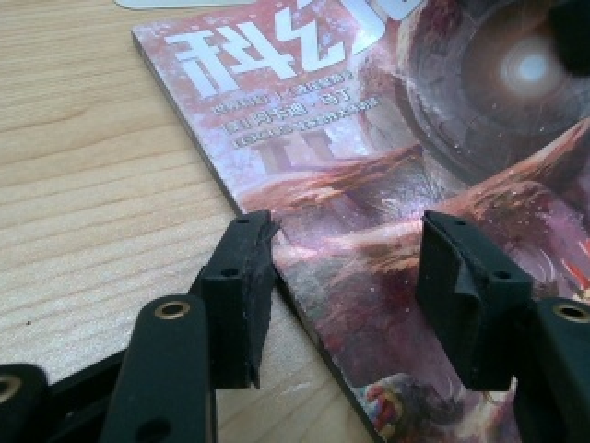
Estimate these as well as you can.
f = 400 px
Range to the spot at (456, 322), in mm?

Maybe 74 millimeters.

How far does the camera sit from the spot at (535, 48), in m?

That's 0.140 meters.

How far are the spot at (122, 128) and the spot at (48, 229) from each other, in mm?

roughly 44 millimeters

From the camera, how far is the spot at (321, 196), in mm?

123 millimeters or so.

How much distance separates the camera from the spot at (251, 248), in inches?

Depth: 3.2 inches.

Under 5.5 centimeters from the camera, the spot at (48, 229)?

no

